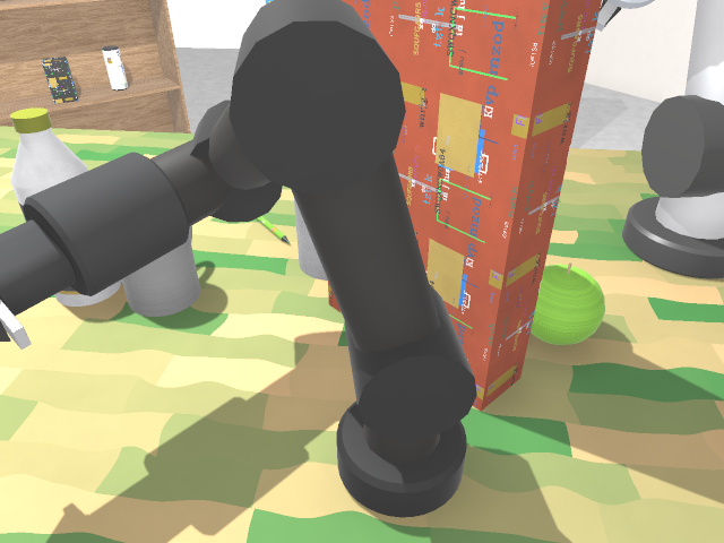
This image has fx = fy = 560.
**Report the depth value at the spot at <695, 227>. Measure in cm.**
60.8

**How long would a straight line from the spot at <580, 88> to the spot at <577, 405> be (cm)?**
25.5

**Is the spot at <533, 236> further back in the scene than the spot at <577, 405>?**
no

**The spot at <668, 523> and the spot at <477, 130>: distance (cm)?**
29.0

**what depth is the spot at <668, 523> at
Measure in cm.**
37.4

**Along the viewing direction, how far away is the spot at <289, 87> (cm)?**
21.5

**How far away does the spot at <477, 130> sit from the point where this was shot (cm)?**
34.8

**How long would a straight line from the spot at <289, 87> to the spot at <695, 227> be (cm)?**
55.5

